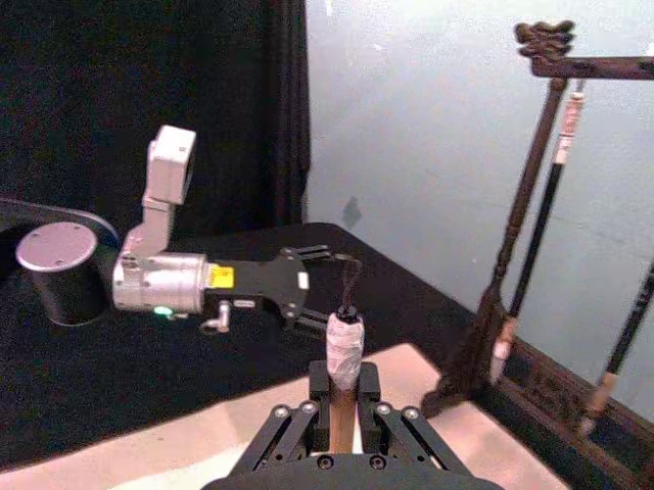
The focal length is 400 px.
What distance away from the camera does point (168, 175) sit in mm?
269

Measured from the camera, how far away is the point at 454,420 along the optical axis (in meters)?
0.409

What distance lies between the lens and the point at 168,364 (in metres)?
0.471

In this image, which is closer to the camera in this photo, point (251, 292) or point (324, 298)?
point (251, 292)

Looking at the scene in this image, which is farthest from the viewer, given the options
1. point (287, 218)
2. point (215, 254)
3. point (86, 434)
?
point (287, 218)

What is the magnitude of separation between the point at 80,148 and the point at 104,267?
0.561m

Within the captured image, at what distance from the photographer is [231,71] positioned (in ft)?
2.842

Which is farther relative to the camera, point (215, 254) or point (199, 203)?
point (199, 203)

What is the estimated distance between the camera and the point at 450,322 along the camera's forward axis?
1.899 ft

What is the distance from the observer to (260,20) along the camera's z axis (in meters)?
0.859

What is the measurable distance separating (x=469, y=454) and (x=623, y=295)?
238mm

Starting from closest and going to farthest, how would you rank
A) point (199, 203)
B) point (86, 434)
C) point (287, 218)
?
point (86, 434) < point (199, 203) < point (287, 218)

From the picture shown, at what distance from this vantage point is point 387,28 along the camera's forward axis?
26.35 inches

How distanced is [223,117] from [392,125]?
40.0 cm

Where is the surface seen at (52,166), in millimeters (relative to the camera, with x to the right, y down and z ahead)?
(-529, -153, 775)

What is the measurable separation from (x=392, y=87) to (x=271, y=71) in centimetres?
34.5

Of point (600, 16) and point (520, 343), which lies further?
point (600, 16)

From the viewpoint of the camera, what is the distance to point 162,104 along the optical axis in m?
0.826

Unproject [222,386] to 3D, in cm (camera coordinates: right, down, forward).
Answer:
(-11.3, 15.5, 44.1)

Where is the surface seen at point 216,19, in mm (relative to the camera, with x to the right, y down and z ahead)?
(-222, -463, 818)

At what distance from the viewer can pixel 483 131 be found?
0.544 m

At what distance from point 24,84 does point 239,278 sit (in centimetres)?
64.8

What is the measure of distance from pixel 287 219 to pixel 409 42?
526 millimetres
